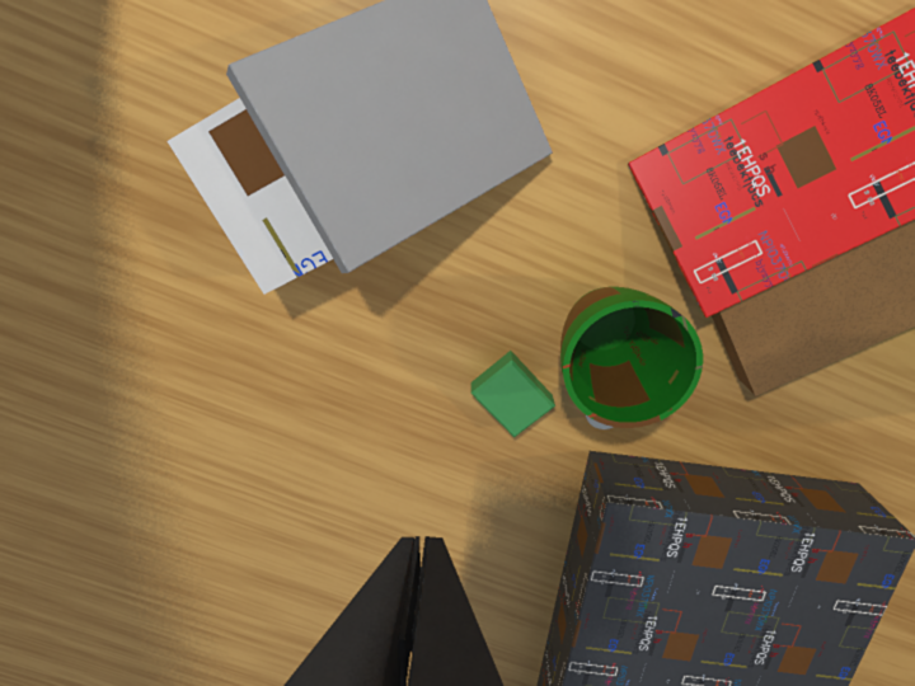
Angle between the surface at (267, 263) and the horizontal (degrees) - 0 degrees
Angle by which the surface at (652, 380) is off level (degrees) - 81 degrees
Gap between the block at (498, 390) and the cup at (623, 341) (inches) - 0.9 inches
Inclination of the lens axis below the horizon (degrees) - 70 degrees
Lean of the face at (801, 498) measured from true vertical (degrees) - 0 degrees
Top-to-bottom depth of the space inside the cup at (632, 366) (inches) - 2.4 inches
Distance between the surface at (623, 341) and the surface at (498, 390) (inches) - 2.8 inches
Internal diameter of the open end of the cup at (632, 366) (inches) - 2.1 inches
